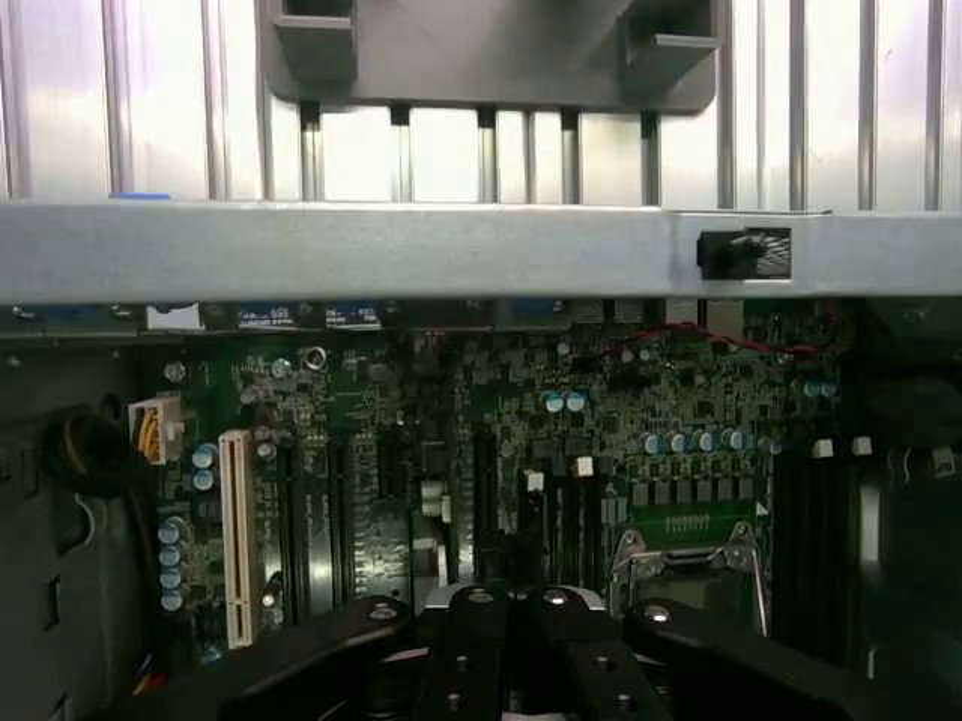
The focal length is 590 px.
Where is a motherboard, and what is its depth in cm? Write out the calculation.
Pixel: (595, 449)
Endpoints: (158, 493), (778, 460)
Size in the image = √((778 - 158)² + (493 - 460)²) = 621 px
Actual size ≈ 27.6 cm
Distance = focal length × actual size / size in the image = 590 × 27.6 / 621 = 26.2 cm
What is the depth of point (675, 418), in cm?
27.2
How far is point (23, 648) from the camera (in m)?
0.17
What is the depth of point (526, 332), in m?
0.26
